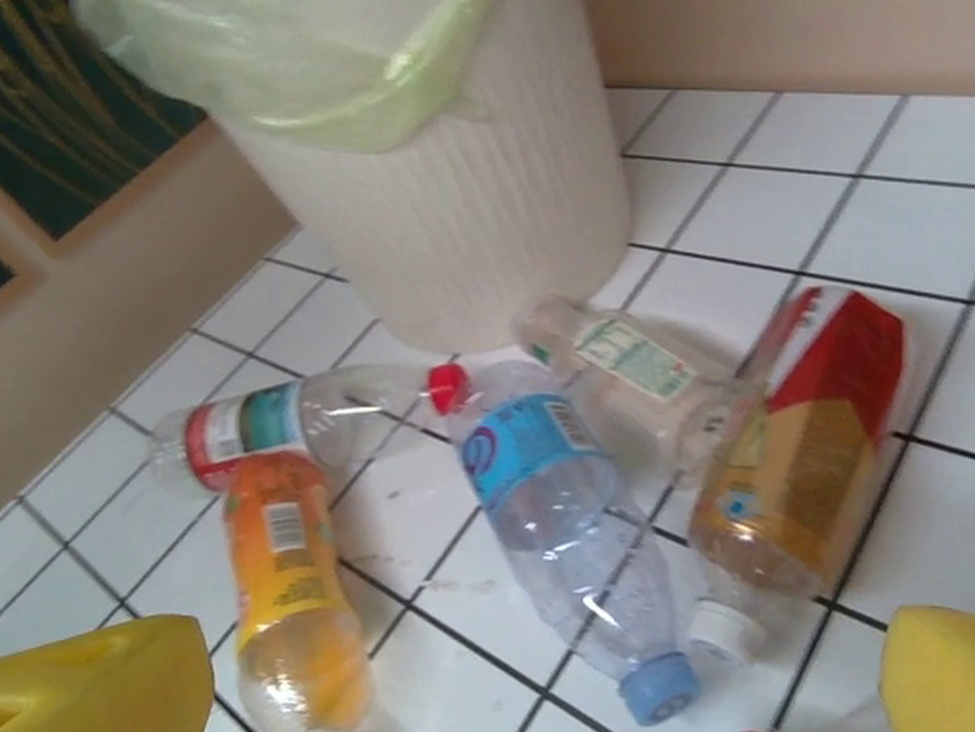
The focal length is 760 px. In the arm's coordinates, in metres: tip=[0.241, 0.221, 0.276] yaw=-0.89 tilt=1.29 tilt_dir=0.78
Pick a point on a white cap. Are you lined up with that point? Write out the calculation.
White cap: at (729, 633)
Going straight down, the gripper lands: below the image
Offset right in the image ≈ 0.005 m
Offset up in the image ≈ 0.106 m
Image right, in the arm's axes = (cos(yaw), sin(yaw)) = (cos(-0.89), sin(-0.89)) = (0.629, -0.777)
Image up, in the arm's axes = (-sin(yaw), cos(yaw)) = (0.777, 0.629)
Move = offset right · image right + offset up · image up = 0.005 · (0.629, -0.777) + 0.106 · (0.777, 0.629) = (0.086, 0.063) m
Target = tip + move = (0.241, 0.221) + (0.086, 0.063) = (0.327, 0.284) m
Distance to move = √(0.086² + 0.063²) = 0.107 m
Lined up (within 0.02 m)? 0.107 ≥ 0.02, so no
